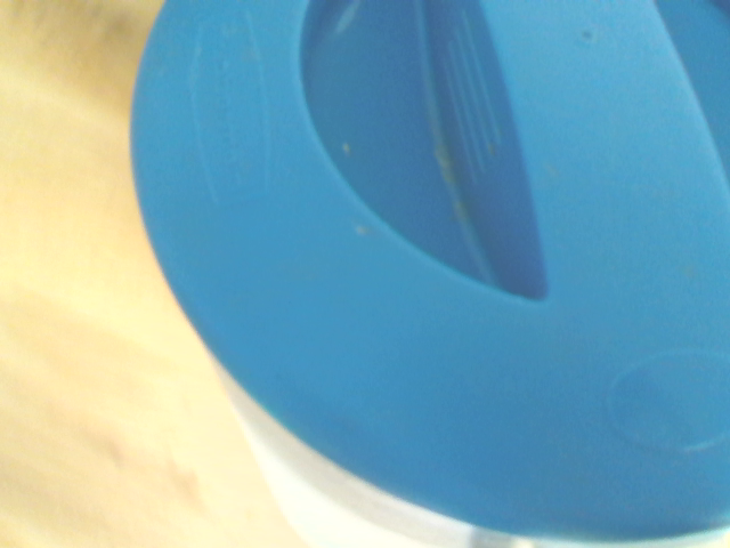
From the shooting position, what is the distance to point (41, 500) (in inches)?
12.01

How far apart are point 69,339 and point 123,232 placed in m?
0.052

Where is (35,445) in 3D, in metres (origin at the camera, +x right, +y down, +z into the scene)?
(-0.144, 0.078, 0.304)

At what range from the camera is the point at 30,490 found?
0.996ft

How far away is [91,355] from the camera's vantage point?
30.8 cm

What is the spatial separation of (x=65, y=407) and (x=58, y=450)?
1.9 cm

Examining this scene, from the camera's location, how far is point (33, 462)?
304mm

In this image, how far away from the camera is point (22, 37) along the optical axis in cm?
29.8

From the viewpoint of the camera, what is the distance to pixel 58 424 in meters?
0.306

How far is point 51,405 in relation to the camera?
305 mm

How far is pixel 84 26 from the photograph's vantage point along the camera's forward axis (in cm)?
30.4

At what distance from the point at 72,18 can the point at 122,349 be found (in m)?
0.146

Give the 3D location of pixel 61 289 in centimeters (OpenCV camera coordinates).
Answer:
(-13.3, 1.0, 30.4)

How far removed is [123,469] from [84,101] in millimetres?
164

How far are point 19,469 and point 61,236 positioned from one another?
10.2cm

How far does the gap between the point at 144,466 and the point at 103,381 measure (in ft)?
0.140

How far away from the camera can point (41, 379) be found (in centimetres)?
30.3

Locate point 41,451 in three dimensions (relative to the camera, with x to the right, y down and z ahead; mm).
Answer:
(-141, 80, 304)
